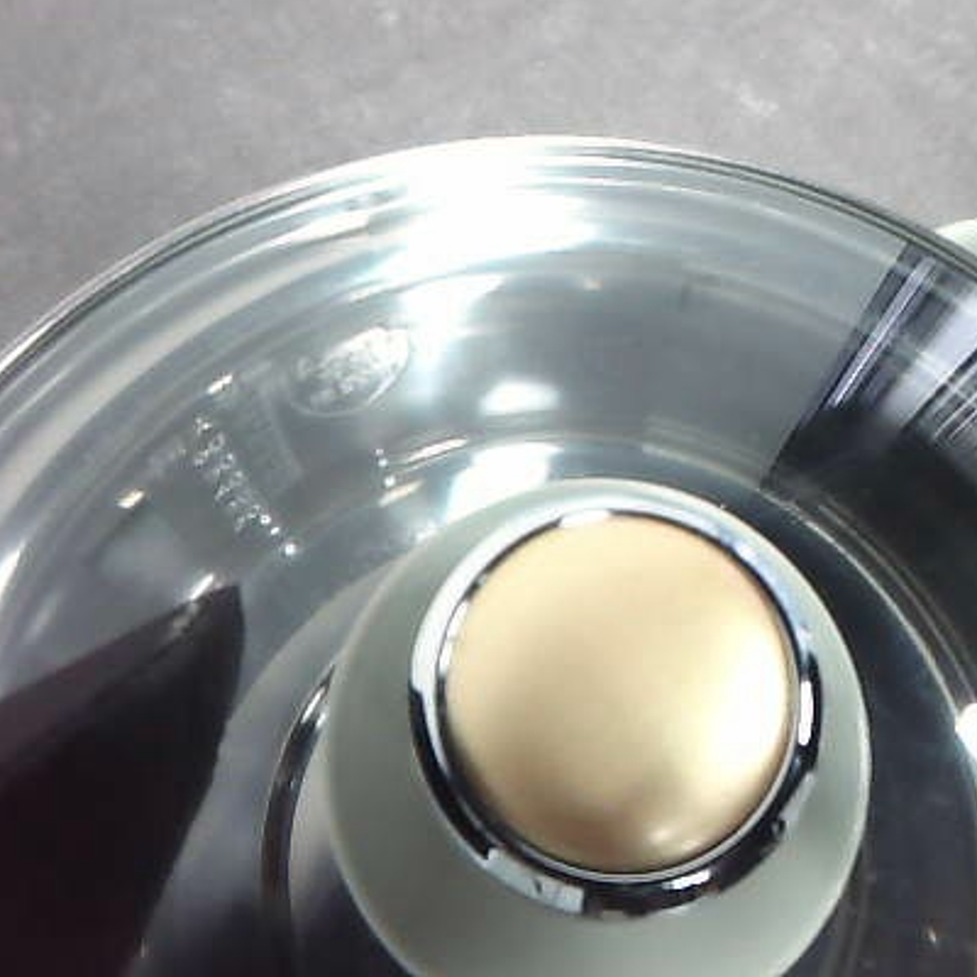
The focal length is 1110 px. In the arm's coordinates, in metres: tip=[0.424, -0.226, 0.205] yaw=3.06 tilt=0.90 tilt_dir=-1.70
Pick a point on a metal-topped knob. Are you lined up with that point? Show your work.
Metal-topped knob: pixel (619, 697)
Going straight down, the gripper lands at: (620, 616)
Gap right in the picture: about 0.000 m
Gap up in the picture: about -0.011 m
Picture right, in the arm's axes = (cos(yaw), sin(yaw)) = (cos(3.06), sin(3.06)) = (-0.997, 0.082)
Picture up, in the arm's axes = (-sin(yaw), cos(yaw)) = (-0.082, -0.997)
Move = gap right * picture right + gap up * picture up = 0.000 * (-0.997, 0.082) + (-0.011) * (-0.082, -0.997) = (0.001, 0.011) m
Goal = tip + move = (0.424, -0.226) + (0.001, 0.011) = (0.425, -0.215) m
Length of the move = sqrt(0.001^2 + 0.011^2) = 0.011 m
Lined up (within 0.02 m)? 0.011 < 0.02, so yes
